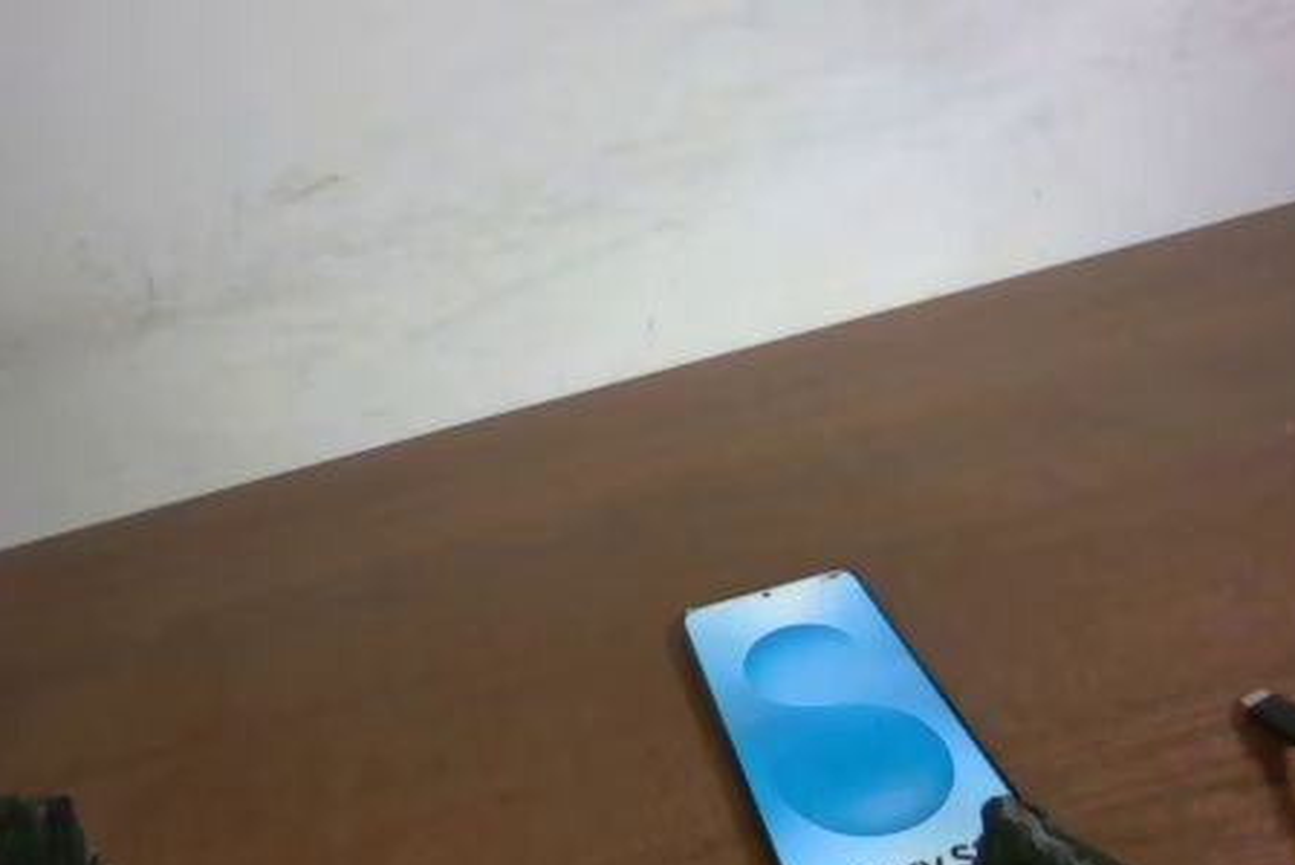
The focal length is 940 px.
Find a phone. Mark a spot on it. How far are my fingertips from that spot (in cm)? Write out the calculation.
Where the fingertips would meet: pixel (539, 856), depth ≈ 9.5 cm
Phone: pixel (871, 776), depth ≈ 29.9 cm
Ahead = object depth - fingertip depth = 29.9 - 9.5 = 20.4 cm
Right of the fingertips ≈ 10.4 cm
Down from the fingertips ≈ 4.7 cm
Distance = √(ahead² + right² + down²) = √(20.4² + 10.4² + 4.7²) = 23.4 cm
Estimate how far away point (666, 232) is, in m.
0.591
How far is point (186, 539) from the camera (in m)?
0.585
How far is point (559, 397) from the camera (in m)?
0.635
